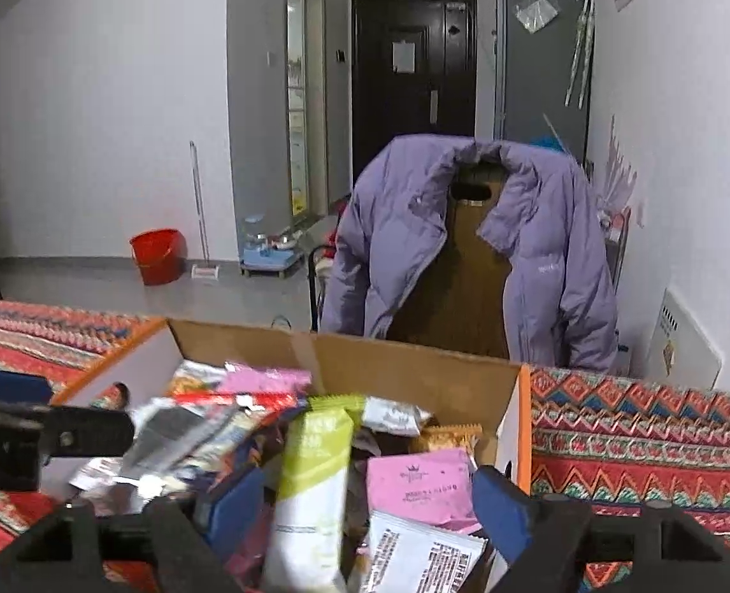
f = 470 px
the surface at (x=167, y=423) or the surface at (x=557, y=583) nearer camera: the surface at (x=557, y=583)
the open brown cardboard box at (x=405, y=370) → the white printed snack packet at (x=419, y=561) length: 17.3 cm
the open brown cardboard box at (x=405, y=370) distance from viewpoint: 36.7 cm
